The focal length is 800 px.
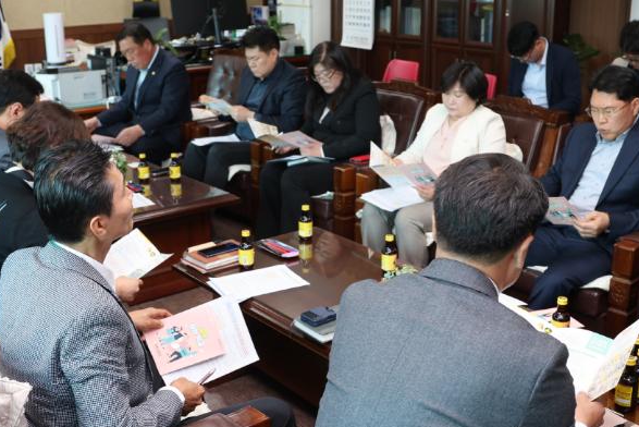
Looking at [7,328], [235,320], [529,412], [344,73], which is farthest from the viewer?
[344,73]

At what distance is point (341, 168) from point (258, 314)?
147 centimetres

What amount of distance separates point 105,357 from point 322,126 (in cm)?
305

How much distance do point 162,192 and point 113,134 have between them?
58.2 inches

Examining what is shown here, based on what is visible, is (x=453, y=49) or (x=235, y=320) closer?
(x=235, y=320)

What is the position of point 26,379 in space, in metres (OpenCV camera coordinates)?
(-0.60, 0.34, 1.64)

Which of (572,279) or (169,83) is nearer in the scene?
(572,279)

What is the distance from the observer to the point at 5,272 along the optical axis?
67.5 inches

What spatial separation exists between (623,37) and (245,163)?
2.22 m

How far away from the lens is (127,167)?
395 centimetres

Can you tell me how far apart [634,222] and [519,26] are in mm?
1870

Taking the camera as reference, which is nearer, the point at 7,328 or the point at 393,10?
the point at 7,328

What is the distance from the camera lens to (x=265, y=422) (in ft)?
5.89

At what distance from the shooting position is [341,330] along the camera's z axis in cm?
138

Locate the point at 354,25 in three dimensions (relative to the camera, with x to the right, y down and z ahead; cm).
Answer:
(32, -171, 723)

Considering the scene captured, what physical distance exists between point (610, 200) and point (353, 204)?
4.18 feet

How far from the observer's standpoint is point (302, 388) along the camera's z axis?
9.30ft

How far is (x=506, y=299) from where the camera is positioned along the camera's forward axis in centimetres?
233

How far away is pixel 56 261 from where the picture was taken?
164 centimetres

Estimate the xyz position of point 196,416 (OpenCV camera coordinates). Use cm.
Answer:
(-30, 49, 195)

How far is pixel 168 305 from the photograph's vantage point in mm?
3689

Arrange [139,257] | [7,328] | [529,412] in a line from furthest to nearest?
[139,257] → [7,328] → [529,412]

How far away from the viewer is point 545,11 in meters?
5.70
